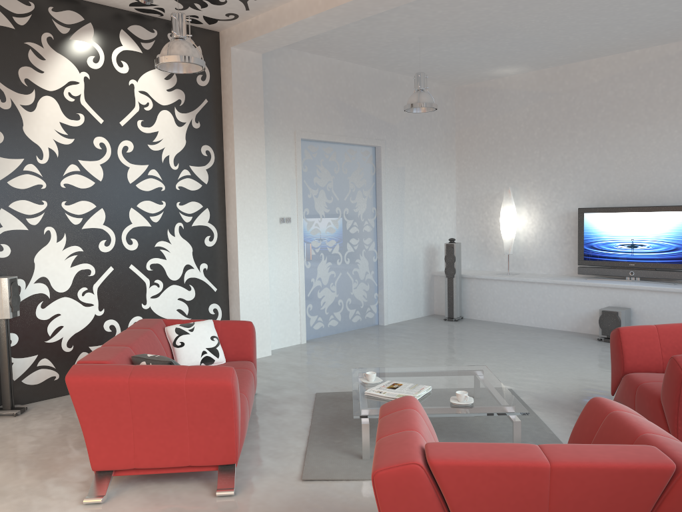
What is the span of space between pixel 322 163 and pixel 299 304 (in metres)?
1.80

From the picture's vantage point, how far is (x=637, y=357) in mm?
4204

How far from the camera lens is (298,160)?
7023mm

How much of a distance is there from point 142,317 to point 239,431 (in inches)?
107

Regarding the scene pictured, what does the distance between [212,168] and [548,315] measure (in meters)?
4.67

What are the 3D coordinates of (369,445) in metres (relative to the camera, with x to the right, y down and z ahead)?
(0.19, 1.26, 3.94)

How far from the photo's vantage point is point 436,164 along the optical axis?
8.97 metres

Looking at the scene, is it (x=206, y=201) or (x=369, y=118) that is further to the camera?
(x=369, y=118)

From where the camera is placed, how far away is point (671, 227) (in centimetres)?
695

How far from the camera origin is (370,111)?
7.91 meters

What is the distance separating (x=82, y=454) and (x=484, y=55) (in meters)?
6.26

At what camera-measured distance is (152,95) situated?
5736 mm

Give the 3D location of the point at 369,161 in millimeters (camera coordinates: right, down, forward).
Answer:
(395, -1286, 8060)

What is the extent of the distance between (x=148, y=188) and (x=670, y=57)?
20.3 ft

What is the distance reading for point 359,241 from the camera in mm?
7974

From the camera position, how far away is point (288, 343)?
23.1 feet

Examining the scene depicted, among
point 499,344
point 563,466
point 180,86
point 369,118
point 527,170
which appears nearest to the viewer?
point 563,466

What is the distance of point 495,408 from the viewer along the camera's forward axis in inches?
148

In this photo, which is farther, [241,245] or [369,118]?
[369,118]

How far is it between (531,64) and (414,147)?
6.23 feet

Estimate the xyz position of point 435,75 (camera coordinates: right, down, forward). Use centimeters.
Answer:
(136, -257, 843)

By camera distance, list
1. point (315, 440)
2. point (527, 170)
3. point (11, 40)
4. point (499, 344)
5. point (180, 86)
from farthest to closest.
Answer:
point (527, 170), point (499, 344), point (180, 86), point (11, 40), point (315, 440)

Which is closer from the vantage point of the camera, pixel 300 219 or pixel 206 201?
pixel 206 201
